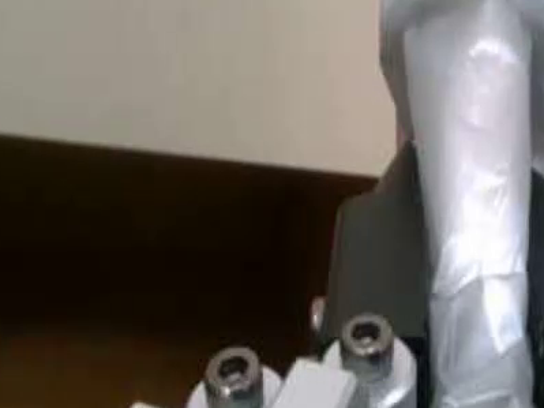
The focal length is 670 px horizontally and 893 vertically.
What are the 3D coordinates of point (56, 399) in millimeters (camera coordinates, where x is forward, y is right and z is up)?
(531, -156, -108)

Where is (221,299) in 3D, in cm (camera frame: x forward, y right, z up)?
(64.8, -4.5, -6.7)

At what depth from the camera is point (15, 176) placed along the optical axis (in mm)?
658

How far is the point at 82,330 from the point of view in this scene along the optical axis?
0.592 meters

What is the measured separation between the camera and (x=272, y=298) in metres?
0.657

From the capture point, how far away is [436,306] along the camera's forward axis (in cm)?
10.5

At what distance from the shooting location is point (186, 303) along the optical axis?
2.093ft

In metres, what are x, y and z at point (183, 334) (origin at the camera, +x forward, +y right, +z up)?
(0.605, -0.074, -0.085)

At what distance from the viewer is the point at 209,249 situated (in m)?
0.696

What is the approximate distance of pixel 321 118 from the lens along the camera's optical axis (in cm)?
32.9

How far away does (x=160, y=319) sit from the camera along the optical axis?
2.024 ft

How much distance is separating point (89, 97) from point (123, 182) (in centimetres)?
35.9

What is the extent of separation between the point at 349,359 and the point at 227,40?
0.230m

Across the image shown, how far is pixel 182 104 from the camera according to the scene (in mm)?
320

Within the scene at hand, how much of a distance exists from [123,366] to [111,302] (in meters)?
0.069
